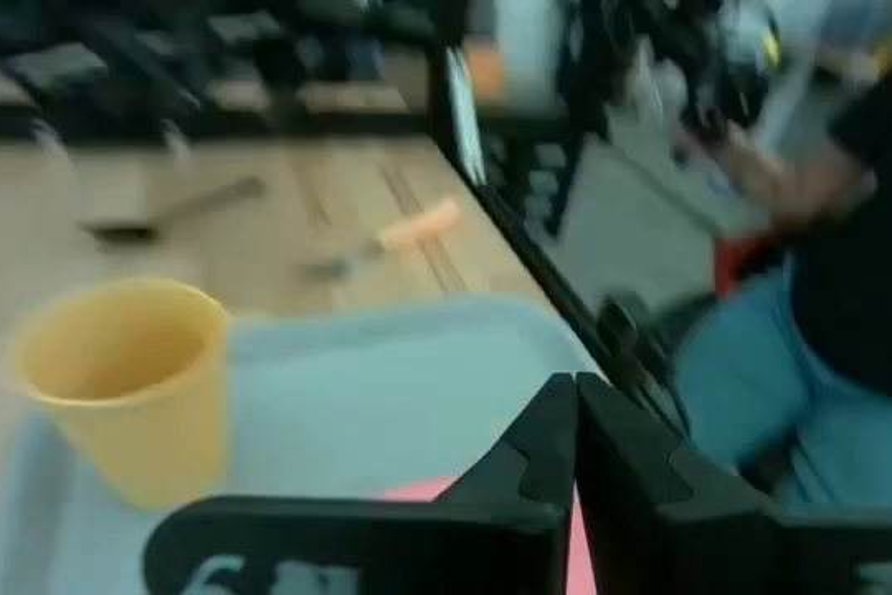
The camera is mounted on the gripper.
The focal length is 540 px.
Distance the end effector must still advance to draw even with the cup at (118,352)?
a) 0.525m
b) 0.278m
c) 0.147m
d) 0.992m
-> c)
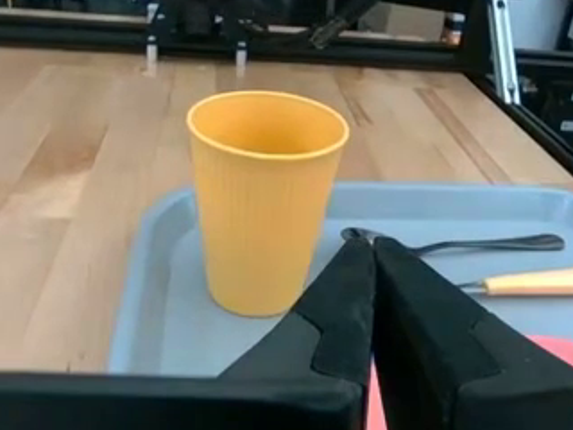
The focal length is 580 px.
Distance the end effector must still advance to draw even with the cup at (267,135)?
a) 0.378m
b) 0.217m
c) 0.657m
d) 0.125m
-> b)
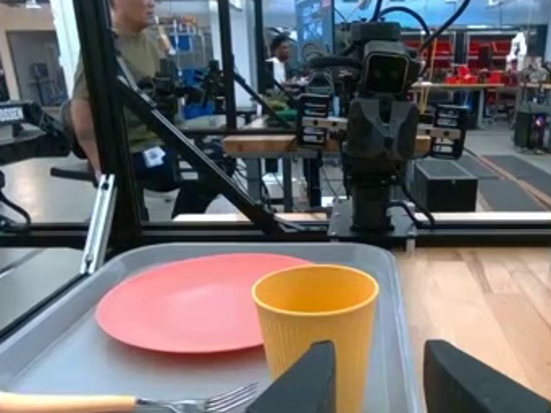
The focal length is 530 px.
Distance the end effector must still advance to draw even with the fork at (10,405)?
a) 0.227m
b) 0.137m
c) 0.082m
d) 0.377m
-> a)
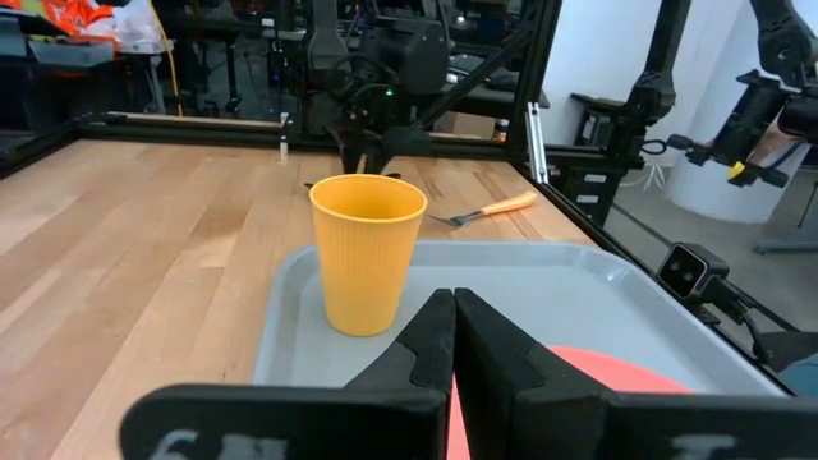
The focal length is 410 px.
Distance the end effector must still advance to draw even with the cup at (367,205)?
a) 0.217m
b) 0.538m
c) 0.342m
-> a)
